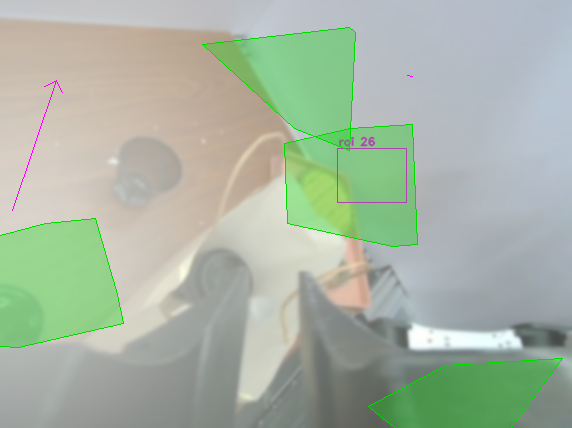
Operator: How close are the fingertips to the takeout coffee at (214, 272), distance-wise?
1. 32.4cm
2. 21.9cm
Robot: 1
